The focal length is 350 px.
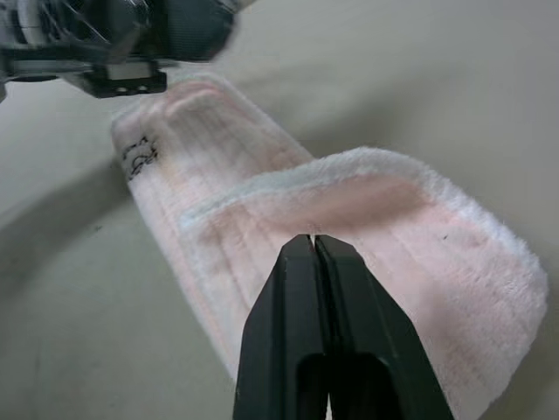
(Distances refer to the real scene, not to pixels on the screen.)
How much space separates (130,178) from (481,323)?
0.220 m

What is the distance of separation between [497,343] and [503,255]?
32mm

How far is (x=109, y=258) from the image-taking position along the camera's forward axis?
21.1 cm

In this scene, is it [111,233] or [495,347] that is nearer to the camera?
[495,347]

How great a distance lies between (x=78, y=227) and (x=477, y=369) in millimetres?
241

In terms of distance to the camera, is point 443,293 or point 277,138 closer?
point 443,293

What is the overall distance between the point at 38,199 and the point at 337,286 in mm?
285

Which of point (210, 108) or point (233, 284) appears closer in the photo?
point (233, 284)

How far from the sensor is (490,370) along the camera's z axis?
0.104 meters

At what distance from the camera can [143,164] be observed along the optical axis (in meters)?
0.238

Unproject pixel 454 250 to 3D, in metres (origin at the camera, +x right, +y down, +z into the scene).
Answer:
(0.067, 0.015, 0.127)

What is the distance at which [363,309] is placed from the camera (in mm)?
65

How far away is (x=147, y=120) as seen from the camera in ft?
0.867

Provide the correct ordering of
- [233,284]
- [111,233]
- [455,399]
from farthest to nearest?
[111,233], [233,284], [455,399]

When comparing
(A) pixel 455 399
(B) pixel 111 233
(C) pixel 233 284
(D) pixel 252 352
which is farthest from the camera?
(B) pixel 111 233

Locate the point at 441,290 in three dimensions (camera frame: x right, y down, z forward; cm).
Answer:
(5.8, 2.8, 12.0)

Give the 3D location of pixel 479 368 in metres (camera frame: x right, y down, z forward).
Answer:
(0.062, 0.048, 0.104)

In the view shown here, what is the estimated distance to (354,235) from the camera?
13.7 centimetres

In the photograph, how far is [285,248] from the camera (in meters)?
0.083

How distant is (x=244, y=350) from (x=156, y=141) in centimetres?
21.5

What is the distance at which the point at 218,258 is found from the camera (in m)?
0.144

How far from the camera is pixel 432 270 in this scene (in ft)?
0.413

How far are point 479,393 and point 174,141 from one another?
218 mm
